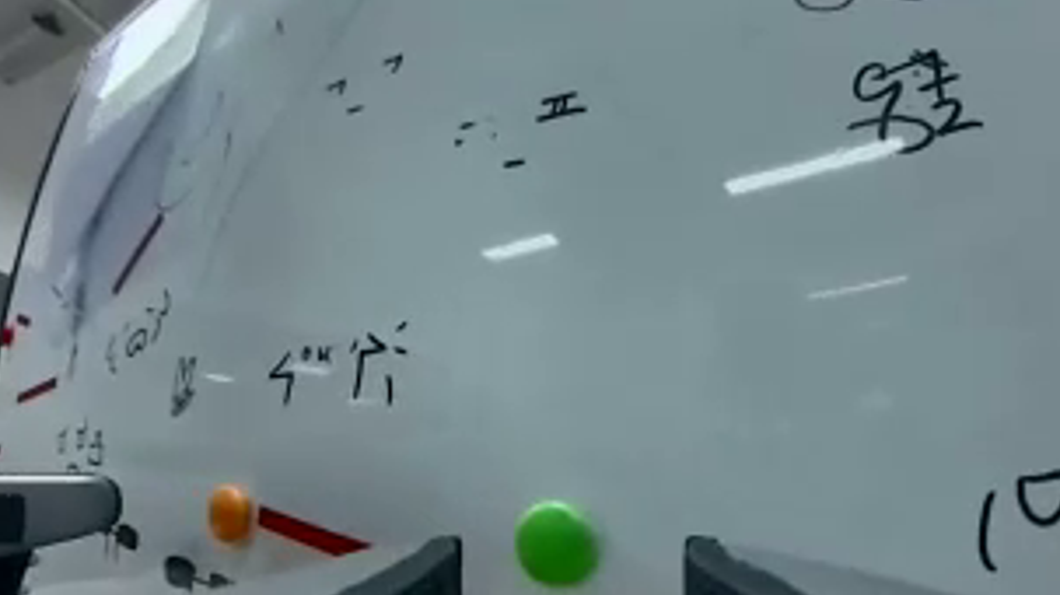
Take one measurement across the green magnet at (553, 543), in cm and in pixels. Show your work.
Real span ≈ 3.1 cm
Endpoints: (524, 514), (586, 576)
Span in the image = √((586 − 524)² + (576 − 514)²) = 88 px
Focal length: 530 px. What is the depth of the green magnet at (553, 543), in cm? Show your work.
Distance from the camera = focal length × real span ÷ span in the image = 530 × 3.1 ÷ 88 = 18.7 cm
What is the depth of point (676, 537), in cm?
16.4
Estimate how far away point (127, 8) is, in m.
2.258
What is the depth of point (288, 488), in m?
0.229
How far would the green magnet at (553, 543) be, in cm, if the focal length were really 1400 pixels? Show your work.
Distance from the camera = focal length × real span ÷ span in the image = 1400 × 3.1 ÷ 88 = 49.3 cm
